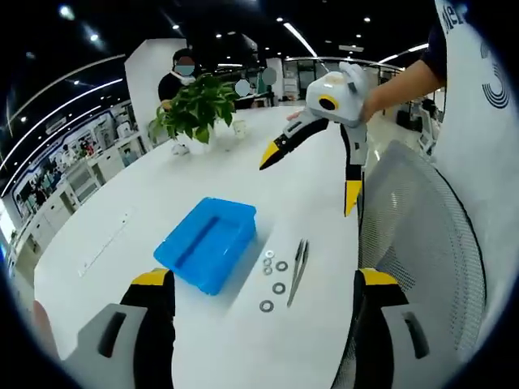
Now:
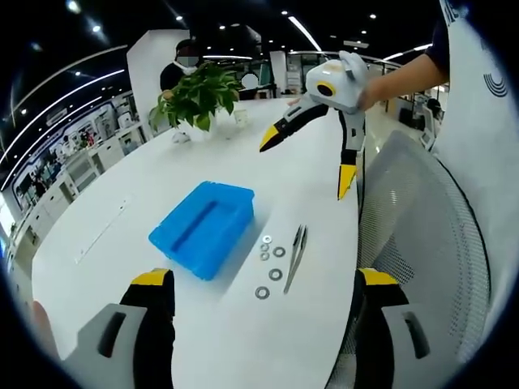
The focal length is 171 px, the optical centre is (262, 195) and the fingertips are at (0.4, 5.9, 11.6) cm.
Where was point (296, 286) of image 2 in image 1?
[299, 299]
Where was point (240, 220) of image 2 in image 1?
[243, 236]
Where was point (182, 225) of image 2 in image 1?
[185, 241]
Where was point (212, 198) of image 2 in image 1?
[214, 214]
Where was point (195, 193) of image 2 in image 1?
[197, 209]
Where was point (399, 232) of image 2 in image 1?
[398, 241]
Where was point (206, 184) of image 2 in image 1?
[207, 200]
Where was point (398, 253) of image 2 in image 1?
[398, 260]
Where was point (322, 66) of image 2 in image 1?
[323, 79]
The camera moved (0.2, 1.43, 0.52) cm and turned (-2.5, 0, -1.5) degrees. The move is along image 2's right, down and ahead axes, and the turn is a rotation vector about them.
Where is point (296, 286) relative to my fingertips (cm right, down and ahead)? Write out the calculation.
Match in image 1: (299, 299)
Lens distortion: too large to triangulate
Depth by eye: about 20.6 cm
Right of the camera: about 4.6 cm
Down from the camera: about 12.4 cm
From the fingertips = (right, down, depth) - fingertips = (4.6, 12.4, 20.6) - (0.4, 5.9, 11.6) = (4.2, 6.5, 9.0) cm
Between the fingers? no
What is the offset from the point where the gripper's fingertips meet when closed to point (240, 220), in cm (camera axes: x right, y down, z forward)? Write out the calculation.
Match in image 1: (243, 236)
Lens distortion: small
With the camera's turn undone = (243, 236) rotated by (2.5, 0, 1.5) degrees = (242, 228)
Disparity in y = 228 - 220 = 8 px, too small to triangulate
Depth by eye: about 27.3 cm
Right of the camera = (x - centre x) * depth / focal length = (240 - 262) * 27.3 / 171 = -3.5 cm
Down from the camera = (y - centre y) * depth / focal length = (220 - 195) * 27.3 / 171 = 4.0 cm
From the fingertips = (right, down, depth) - fingertips = (-3.5, 4.0, 27.3) - (0.4, 5.9, 11.6) = (-3.9, -1.9, 15.7) cm
Between the fingers? no
